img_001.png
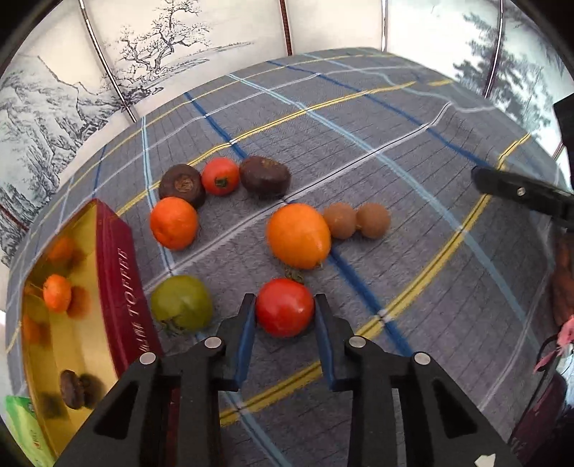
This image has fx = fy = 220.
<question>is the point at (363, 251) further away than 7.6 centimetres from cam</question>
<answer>yes</answer>
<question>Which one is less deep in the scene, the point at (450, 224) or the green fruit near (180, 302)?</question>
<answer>the green fruit near (180, 302)</answer>
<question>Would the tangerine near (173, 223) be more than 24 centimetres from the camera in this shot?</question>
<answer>no</answer>
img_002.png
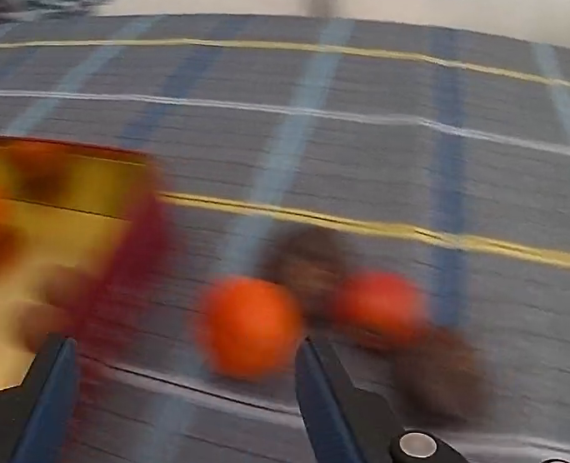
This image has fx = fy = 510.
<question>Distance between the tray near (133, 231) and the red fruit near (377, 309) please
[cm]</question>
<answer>10.1 centimetres</answer>
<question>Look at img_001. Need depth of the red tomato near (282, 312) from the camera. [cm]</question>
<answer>10.0 centimetres</answer>
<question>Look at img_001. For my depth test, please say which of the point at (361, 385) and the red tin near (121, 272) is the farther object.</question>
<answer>the red tin near (121, 272)</answer>
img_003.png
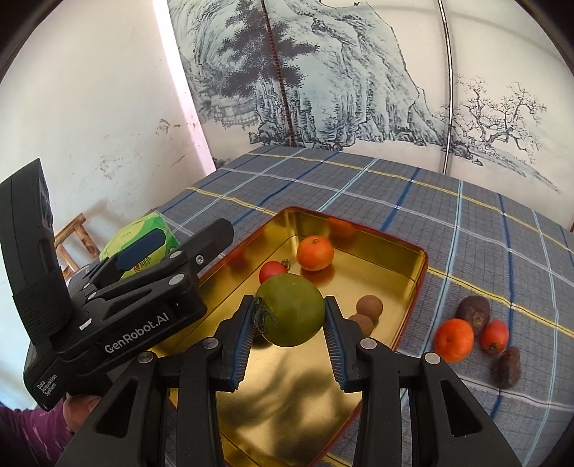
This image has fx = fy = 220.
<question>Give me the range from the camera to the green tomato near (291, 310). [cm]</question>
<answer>10.0 centimetres</answer>
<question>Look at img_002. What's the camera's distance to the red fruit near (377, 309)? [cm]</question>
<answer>19.7 centimetres</answer>
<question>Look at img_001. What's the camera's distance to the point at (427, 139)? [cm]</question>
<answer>19.2 centimetres</answer>
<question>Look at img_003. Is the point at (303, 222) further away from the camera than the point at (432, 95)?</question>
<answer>no</answer>
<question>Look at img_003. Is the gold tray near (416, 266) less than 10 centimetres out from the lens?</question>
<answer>no</answer>
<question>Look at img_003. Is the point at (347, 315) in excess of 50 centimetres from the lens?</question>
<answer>no</answer>
